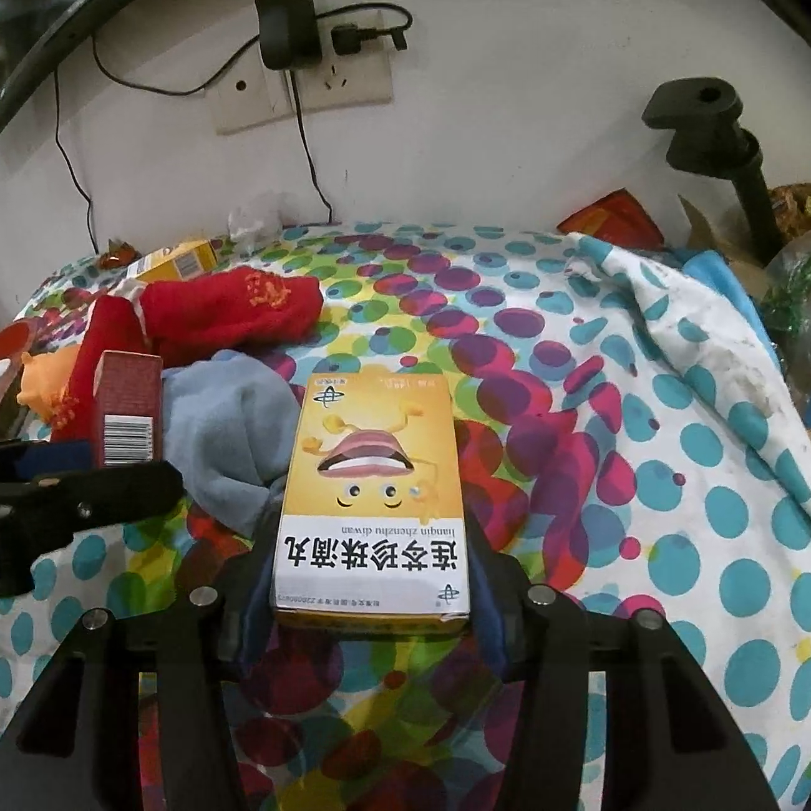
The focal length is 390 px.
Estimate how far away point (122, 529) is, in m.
0.146
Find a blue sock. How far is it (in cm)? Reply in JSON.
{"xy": [222, 437], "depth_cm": 11.9}
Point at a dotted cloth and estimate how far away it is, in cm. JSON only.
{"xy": [684, 530], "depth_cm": 10.5}
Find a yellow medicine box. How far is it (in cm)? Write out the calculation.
Pixel: (372, 499)
Opposite edges: (285, 494), (463, 502)
Size in pixels = √((463 − 285)² + (502 − 494)²) = 178 px
Actual size ≈ 5.0 cm
Depth = focal length × actual size / size in pixels = 390 × 5.0 / 178 = 11.0 cm
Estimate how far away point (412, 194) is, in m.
0.283
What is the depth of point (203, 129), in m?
0.263
